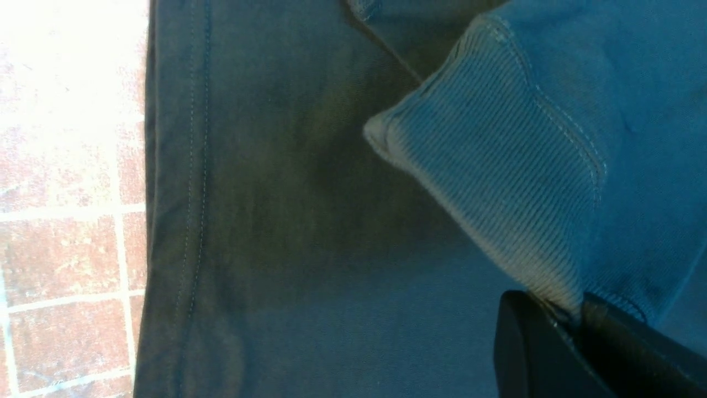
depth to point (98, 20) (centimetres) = 21.0
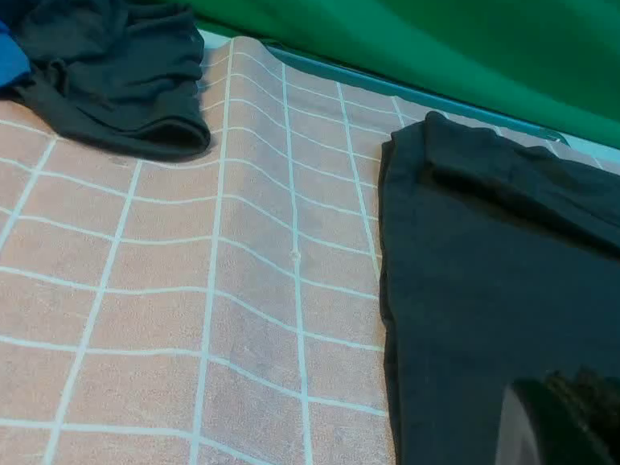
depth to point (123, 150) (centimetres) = 43.8
